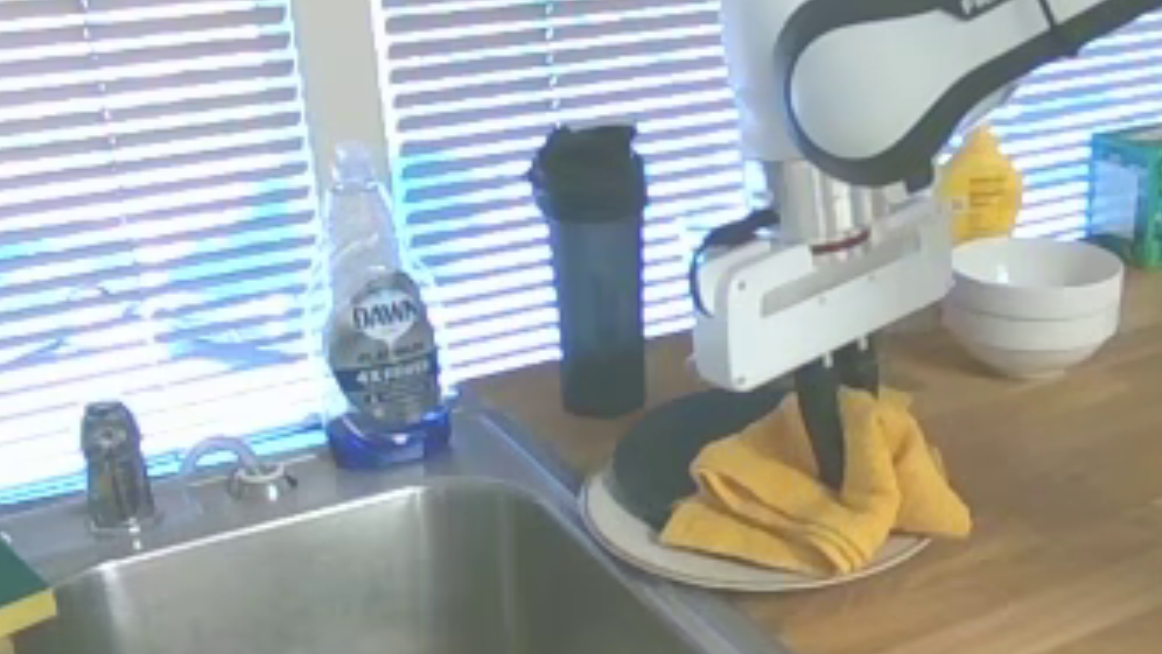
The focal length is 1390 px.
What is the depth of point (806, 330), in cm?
85.0
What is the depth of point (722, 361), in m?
0.820
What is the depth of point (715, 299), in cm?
81.1
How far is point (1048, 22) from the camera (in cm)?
63.7
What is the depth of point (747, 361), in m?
0.824
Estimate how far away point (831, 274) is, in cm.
85.7
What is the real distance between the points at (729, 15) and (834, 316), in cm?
19.1
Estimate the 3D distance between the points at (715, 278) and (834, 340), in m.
0.101
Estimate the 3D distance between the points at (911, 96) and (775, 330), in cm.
20.0
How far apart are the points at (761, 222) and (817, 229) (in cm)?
3.4
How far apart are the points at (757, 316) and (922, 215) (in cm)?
14.6
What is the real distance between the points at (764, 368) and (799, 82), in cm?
19.7
